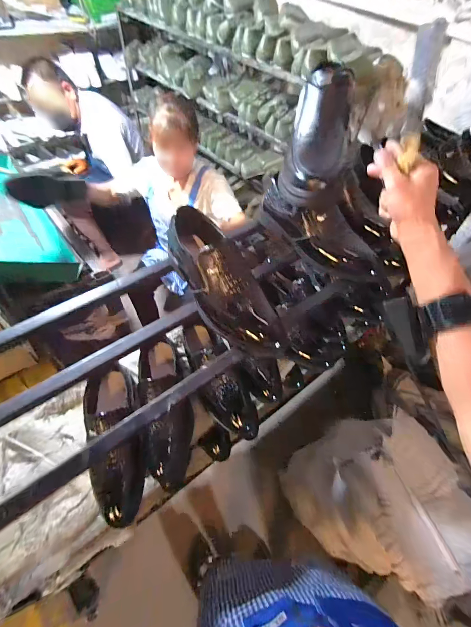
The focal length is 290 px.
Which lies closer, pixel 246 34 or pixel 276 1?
pixel 246 34

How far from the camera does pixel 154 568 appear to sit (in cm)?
102.9

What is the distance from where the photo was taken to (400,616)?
0.782m

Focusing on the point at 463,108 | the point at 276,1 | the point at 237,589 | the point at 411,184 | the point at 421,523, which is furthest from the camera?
the point at 276,1

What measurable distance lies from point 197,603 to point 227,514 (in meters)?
0.273

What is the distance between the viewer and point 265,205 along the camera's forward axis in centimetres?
55.2

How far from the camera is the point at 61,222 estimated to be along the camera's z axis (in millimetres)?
1004

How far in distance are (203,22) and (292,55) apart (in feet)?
1.507

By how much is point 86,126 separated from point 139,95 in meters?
0.674

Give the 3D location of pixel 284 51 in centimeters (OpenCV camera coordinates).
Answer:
(17.9, -96.3, 105.9)

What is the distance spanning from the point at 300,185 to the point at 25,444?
656mm

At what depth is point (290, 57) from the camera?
106.4cm

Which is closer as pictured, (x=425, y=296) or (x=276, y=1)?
(x=425, y=296)

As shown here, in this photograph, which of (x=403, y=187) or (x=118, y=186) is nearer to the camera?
(x=403, y=187)

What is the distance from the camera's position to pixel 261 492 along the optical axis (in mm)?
1174

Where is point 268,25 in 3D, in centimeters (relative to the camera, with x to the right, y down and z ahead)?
(12.8, -111.6, 111.8)

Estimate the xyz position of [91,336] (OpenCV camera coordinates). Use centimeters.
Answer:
(-50.1, 8.0, 100.1)

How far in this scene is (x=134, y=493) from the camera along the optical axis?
47.1 cm

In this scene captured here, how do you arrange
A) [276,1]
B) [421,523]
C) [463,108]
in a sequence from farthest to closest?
1. [276,1]
2. [463,108]
3. [421,523]

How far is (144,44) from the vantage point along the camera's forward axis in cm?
166.5

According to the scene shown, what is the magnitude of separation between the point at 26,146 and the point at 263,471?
7.622 ft

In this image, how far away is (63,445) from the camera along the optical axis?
53.0cm

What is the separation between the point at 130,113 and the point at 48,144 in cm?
58.1
